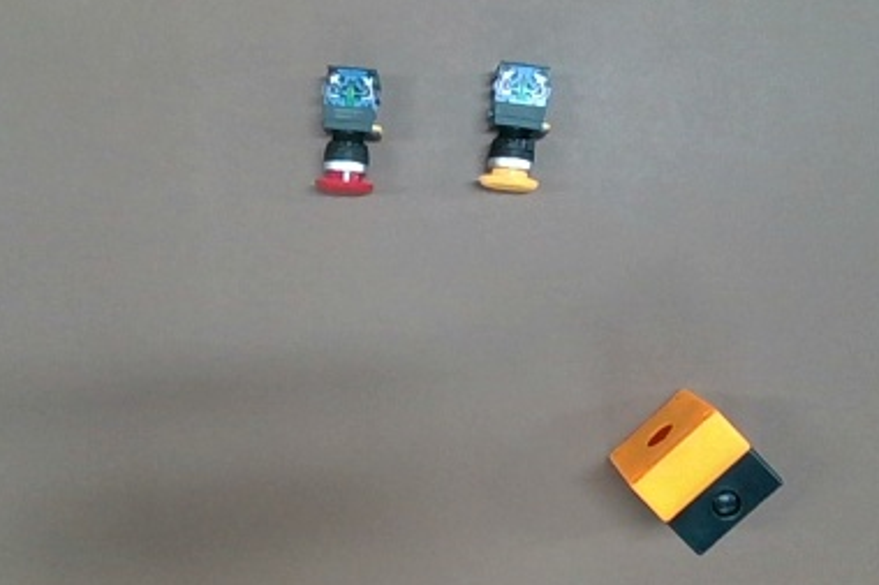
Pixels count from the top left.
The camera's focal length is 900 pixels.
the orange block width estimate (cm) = 7.1
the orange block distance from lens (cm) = 55.5
